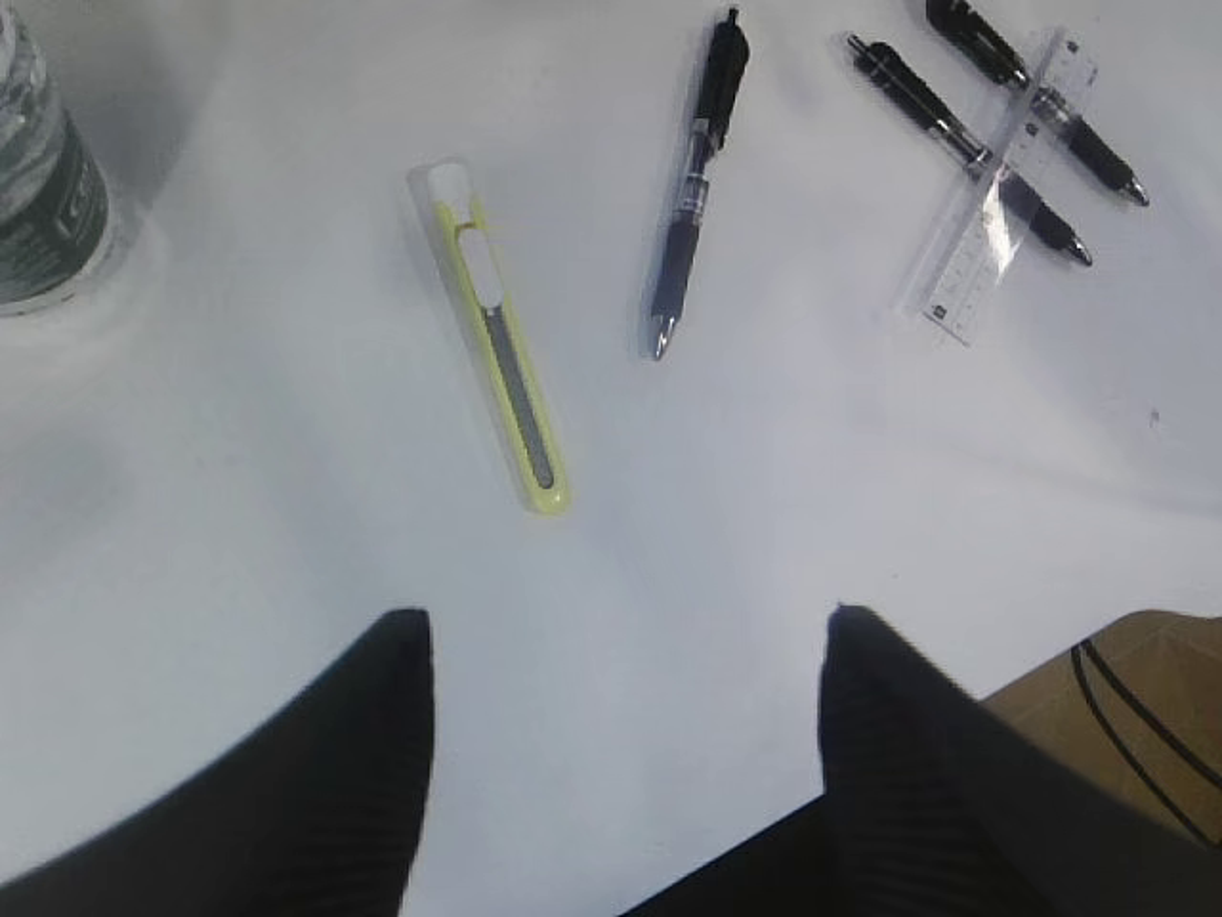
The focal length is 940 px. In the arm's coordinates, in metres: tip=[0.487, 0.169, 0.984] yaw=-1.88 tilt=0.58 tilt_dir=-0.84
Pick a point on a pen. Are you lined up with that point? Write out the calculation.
Pen: pixel (728, 52)
Going straight down, the gripper lands at: (425, 590)
Error right in the image ≈ 0.110 m
Error up in the image ≈ 0.209 m
Image right, in the arm's axes = (cos(yaw), sin(yaw)) = (cos(-1.88), sin(-1.88)) = (-0.304, -0.953)
Image up, in the arm's axes = (-sin(yaw), cos(yaw)) = (0.953, -0.304)
Move = error right * image right + error up * image up = 0.110 * (-0.304, -0.953) + 0.209 * (0.953, -0.304) = (0.166, -0.168) m
New position = tip + move = (0.487, 0.169) + (0.166, -0.168) = (0.653, 0.001) m
Distance to move = sqrt(0.166^2 + (-0.168)^2) = 0.236 m
Lined up (within 0.02 m)? 0.236 >= 0.02, so no
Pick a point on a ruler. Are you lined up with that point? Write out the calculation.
Ruler: pixel (974, 253)
Going straight down, the gripper lands at: (425, 590)
Error right in the image ≈ 0.229 m
Error up in the image ≈ 0.142 m
Image right, in the arm's axes = (cos(yaw), sin(yaw)) = (cos(-1.88), sin(-1.88)) = (-0.304, -0.953)
Image up, in the arm's axes = (-sin(yaw), cos(yaw)) = (0.953, -0.304)
Move = error right * image right + error up * image up = 0.229 * (-0.304, -0.953) + 0.142 * (0.953, -0.304) = (0.066, -0.261) m
New position = tip + move = (0.487, 0.169) + (0.066, -0.261) = (0.553, -0.092) m
Distance to move = sqrt(0.066^2 + (-0.261)^2) = 0.269 m
Lined up (within 0.02 m)? 0.269 >= 0.02, so no
